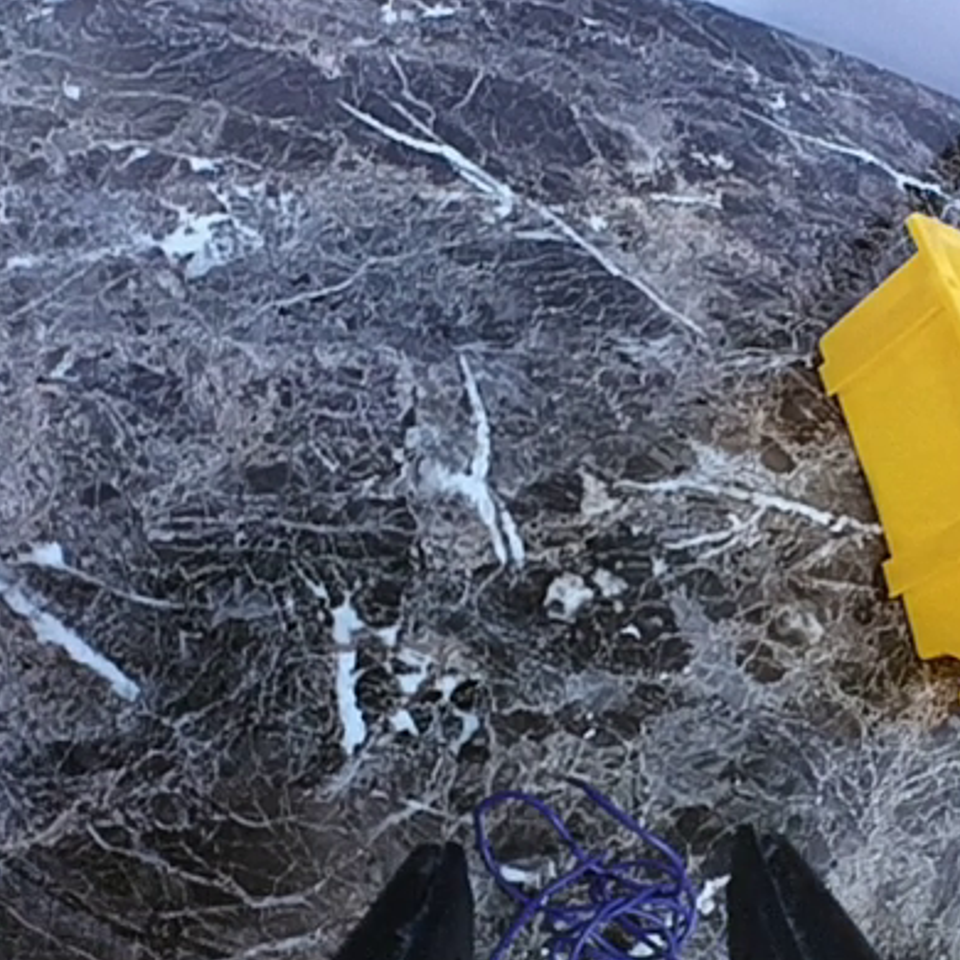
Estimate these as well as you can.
What advance is still needed to bring the fingertips level with the yellow bin @ (912, 365)? Report lengths in centimetres. Number only.

22.9

What's the horizontal offset of the yellow bin @ (912, 365) from the tool tip in this view? Report lengths in centimetres.

12.3 to the right

